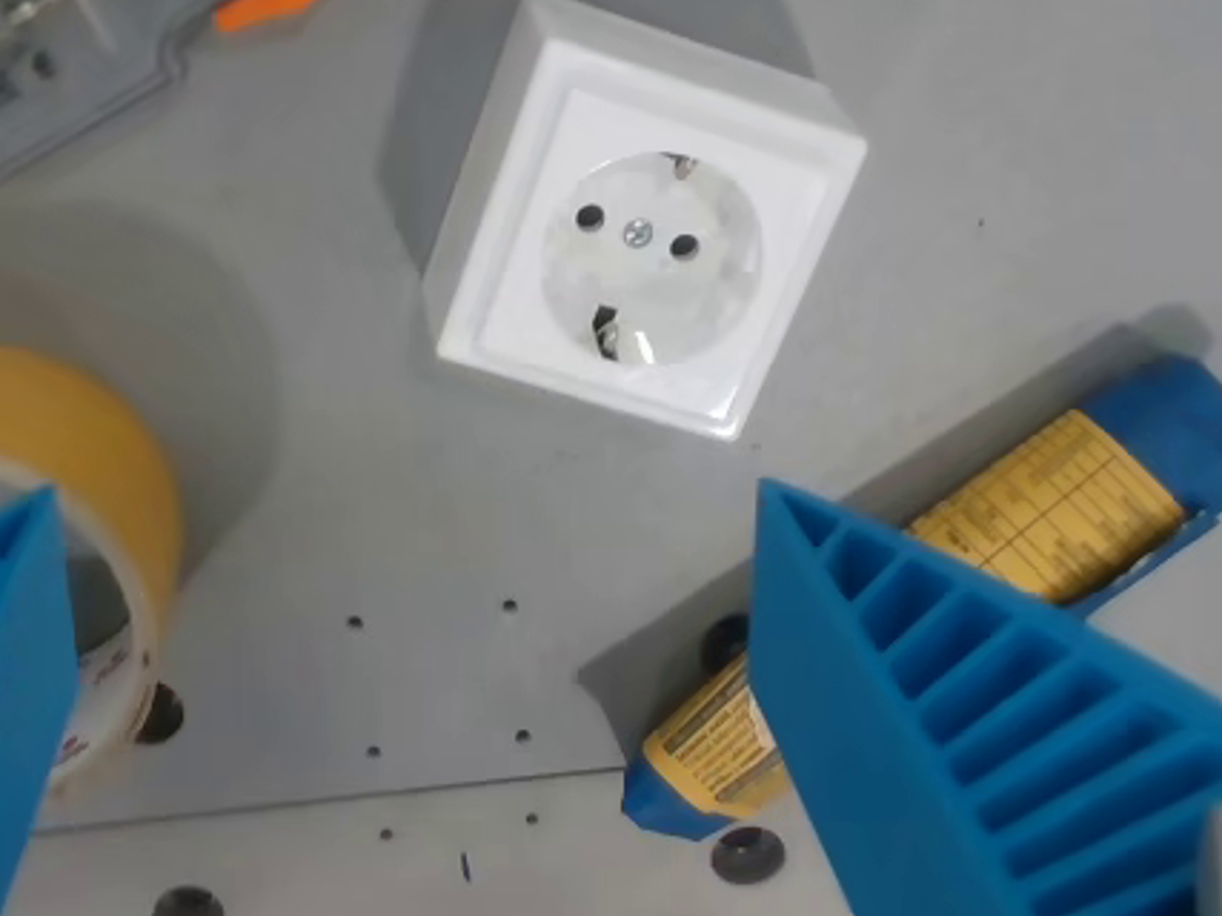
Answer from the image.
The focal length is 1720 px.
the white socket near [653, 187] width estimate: 2.7 inches
